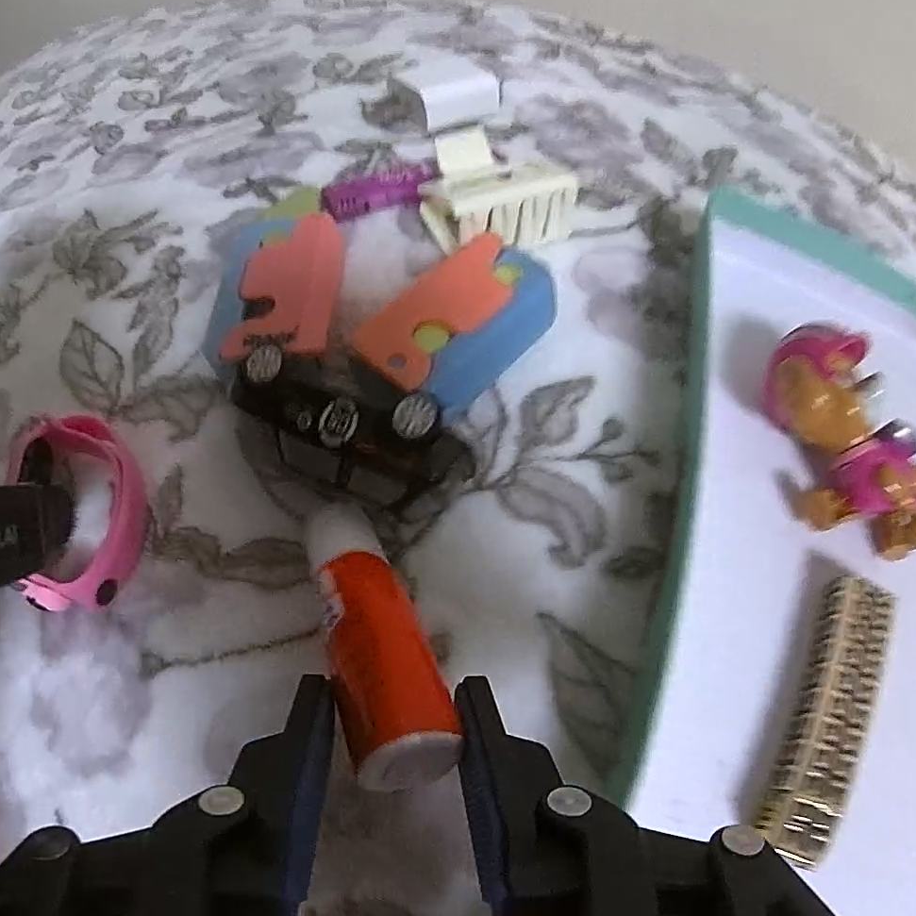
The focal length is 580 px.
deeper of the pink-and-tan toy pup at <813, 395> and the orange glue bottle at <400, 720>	the pink-and-tan toy pup
